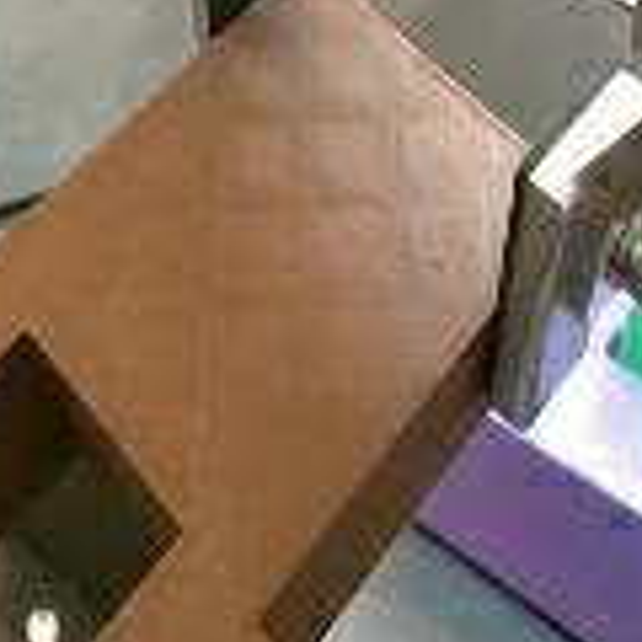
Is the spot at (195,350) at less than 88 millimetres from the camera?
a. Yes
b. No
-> b
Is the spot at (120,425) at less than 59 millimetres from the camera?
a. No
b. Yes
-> a
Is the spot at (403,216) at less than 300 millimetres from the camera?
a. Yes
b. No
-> a
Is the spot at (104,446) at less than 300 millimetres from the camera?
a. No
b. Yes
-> b
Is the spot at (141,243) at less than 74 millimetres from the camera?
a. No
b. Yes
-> a
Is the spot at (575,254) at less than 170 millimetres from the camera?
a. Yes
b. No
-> a
